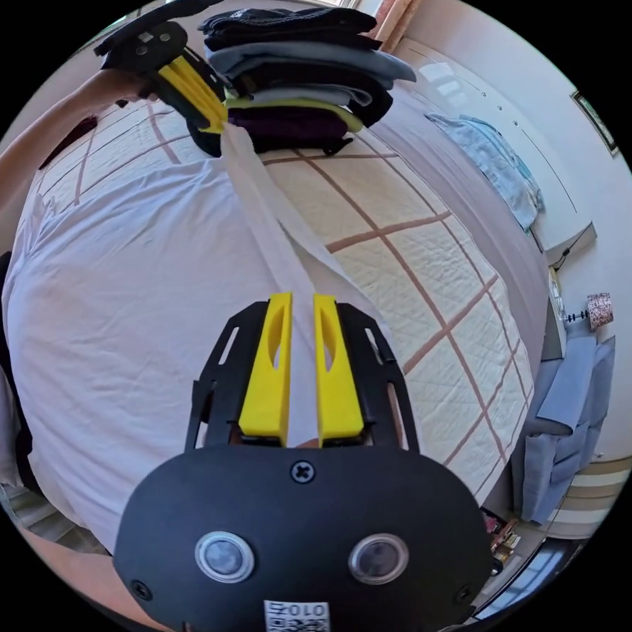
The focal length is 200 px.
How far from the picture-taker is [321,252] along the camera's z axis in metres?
0.246

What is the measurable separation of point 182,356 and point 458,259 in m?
0.481

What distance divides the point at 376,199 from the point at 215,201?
0.259 meters

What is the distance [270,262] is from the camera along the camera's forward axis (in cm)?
22.6

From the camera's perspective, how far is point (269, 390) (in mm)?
69

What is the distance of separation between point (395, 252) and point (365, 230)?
0.057 metres

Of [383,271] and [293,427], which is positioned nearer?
[293,427]

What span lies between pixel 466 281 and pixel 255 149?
45.4 centimetres

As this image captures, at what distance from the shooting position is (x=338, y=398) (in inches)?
2.68

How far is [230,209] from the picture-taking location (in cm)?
22.8

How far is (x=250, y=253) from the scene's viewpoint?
222mm

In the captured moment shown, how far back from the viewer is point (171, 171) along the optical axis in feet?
0.711

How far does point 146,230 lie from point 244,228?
0.135 metres

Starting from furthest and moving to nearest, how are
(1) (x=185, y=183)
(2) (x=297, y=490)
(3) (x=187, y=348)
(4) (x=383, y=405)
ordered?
(1) (x=185, y=183) > (3) (x=187, y=348) > (4) (x=383, y=405) > (2) (x=297, y=490)

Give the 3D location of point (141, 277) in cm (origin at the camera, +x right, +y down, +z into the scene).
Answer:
(-20.2, -4.7, 17.7)

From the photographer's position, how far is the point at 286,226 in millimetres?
241

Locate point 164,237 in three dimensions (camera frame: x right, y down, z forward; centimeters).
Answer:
(-18.7, -9.9, 19.5)

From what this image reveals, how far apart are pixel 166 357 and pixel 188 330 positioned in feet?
0.124

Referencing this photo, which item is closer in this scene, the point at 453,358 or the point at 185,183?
the point at 185,183

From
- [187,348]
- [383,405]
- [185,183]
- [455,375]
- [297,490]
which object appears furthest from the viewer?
[455,375]

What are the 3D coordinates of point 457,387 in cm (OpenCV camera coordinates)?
(22.4, 11.0, 25.8)

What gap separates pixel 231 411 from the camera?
0.061 metres

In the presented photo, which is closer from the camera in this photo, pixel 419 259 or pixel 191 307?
pixel 191 307
